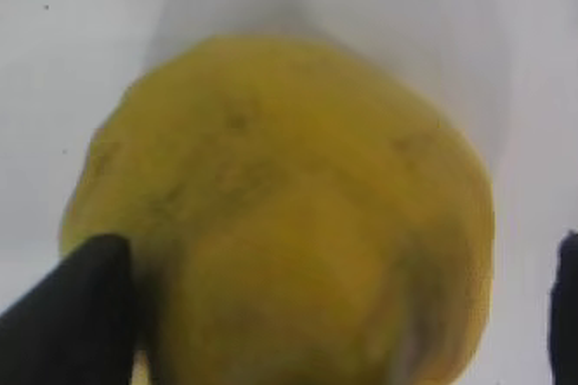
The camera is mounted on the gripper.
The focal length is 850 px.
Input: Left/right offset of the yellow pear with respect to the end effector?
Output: Roughly 0.6 centimeters to the left.
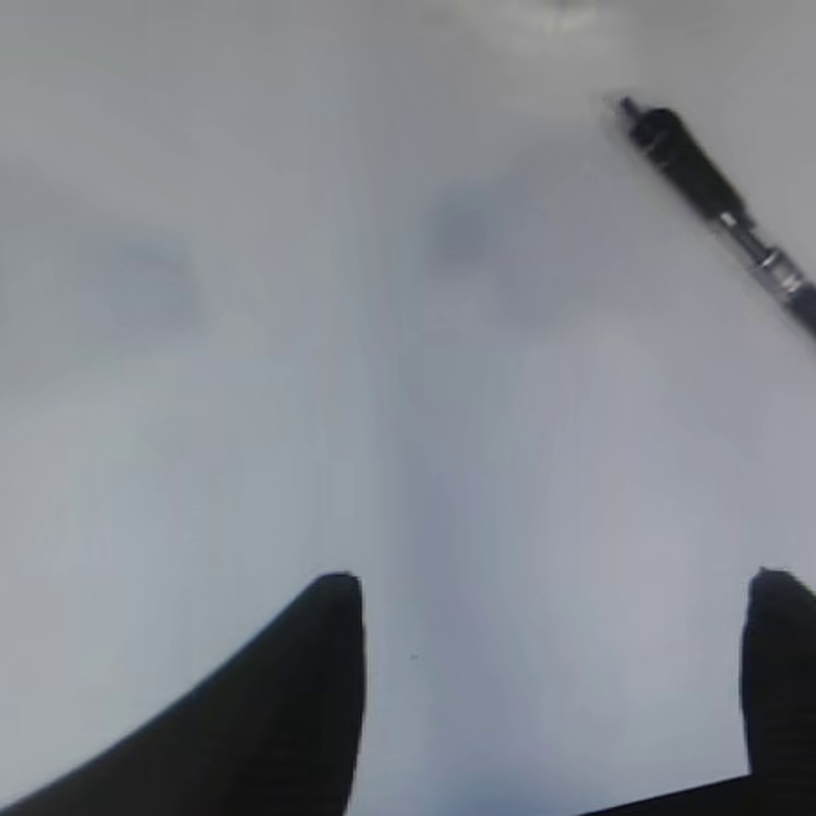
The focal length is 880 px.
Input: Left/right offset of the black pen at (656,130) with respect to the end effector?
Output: Roughly 3.6 centimeters to the right.
